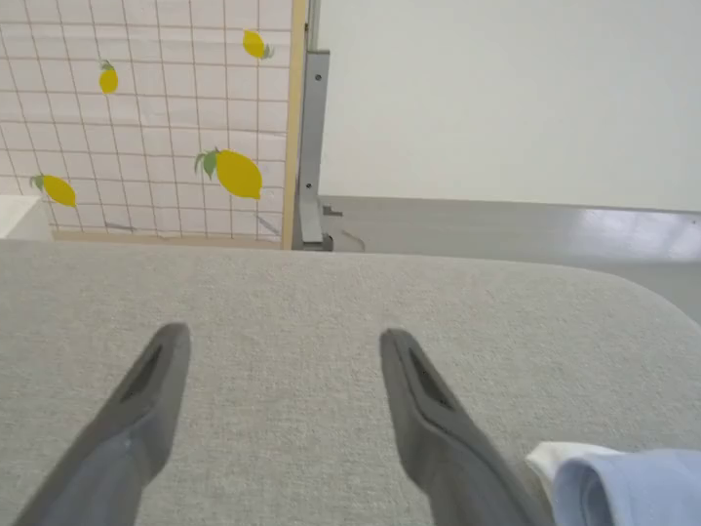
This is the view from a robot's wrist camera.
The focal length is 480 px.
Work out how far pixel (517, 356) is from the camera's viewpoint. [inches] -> 13 in
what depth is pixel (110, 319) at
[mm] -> 287 mm
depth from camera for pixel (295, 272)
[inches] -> 14 in
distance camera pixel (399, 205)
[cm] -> 116 cm
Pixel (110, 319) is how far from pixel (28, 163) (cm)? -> 69 cm
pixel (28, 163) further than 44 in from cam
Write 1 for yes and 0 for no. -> 0
